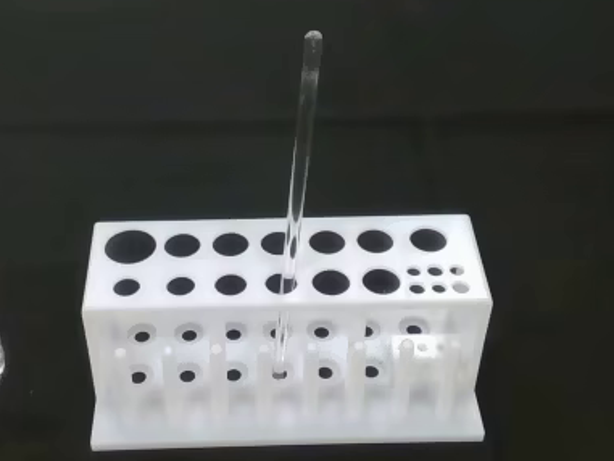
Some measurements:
Where along the depth axis is the rack at <284, 336>, counting from the camera, in mm? Roughly 566 mm.
From the camera's viewpoint, is pixel <12, 295> closer in than the rod at <294, 192>? No.
Give me the range from the camera to pixel <405, 287>. Answer in mm. Roughly 559 mm.
which one is more distant pixel <36, 440> or pixel <503, 50> Pixel <503, 50>.
Say the depth of pixel <112, 437>. Answer in mm. Roughly 579 mm.
Estimate the distance from the camera to pixel <237, 331>. Answer in mm. Roughly 559 mm.
i need the depth for pixel <289, 358>
Answer in mm. Roughly 575 mm.
